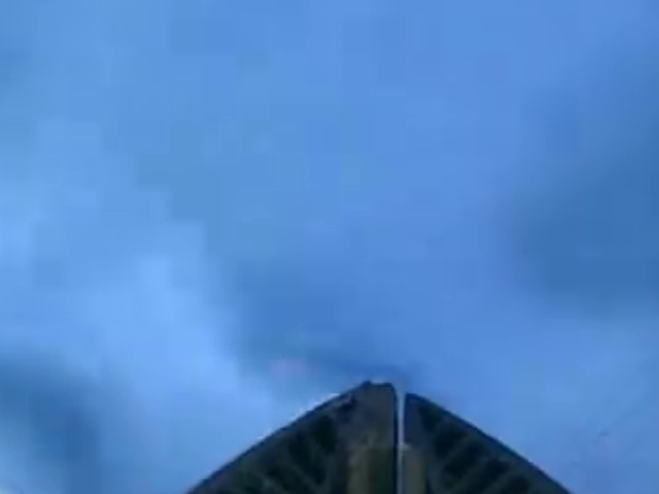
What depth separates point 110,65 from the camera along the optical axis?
146 mm

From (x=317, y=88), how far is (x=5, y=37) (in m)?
0.05

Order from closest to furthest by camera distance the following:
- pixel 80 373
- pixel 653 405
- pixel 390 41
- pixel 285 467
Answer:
pixel 285 467 → pixel 390 41 → pixel 653 405 → pixel 80 373

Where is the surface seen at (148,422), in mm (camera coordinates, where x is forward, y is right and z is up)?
(181, -32, -32)

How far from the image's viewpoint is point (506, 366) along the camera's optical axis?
0.16 metres

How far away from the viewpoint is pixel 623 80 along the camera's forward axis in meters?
0.13

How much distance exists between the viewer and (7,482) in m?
0.20

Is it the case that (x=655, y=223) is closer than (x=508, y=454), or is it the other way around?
(x=508, y=454)

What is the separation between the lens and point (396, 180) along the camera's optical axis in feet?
0.48

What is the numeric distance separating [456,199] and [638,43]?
0.04m

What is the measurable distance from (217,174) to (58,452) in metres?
0.07

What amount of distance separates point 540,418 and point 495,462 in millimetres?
49

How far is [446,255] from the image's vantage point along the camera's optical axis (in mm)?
150

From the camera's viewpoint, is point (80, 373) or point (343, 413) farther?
point (80, 373)

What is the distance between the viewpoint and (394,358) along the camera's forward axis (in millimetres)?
162

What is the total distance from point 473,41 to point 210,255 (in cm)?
5.6

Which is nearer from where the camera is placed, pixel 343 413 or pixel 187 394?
pixel 343 413

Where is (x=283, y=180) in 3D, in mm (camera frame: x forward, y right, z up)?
(150, -7, 10)

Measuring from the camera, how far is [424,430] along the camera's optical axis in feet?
0.42

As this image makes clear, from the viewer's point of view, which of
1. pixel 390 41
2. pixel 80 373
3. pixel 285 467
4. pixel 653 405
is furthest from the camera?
pixel 80 373

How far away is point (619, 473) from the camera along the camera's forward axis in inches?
6.50

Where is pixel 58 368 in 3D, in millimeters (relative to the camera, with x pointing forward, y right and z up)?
(178, -47, -22)
